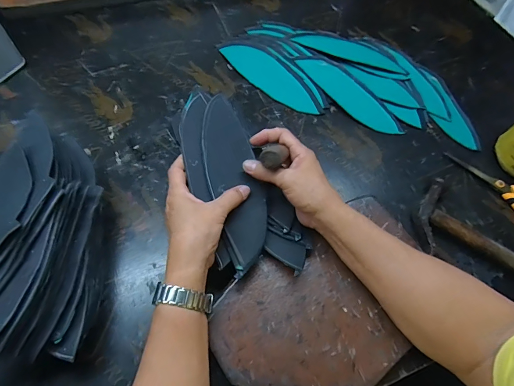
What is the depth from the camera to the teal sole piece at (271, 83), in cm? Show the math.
Opposite edges: (229, 43), (321, 113)
True span across the view ≈ 19.5 cm
Span in the image = √((321 - 229)² + (113 - 43)²) = 116 px
Focal length ≈ 330 px
Distance from the camera = focal length · true span / span in the image = 330 · 19.5 / 116 = 55.5 cm
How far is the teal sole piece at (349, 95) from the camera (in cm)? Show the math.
Opposite edges: (309, 57), (394, 134)
True span across the view ≈ 18.9 cm
Span in the image = √((394 - 309)² + (134 - 57)²) = 115 px
Distance from the camera = focal length · true span / span in the image = 330 · 18.9 / 115 = 54.2 cm
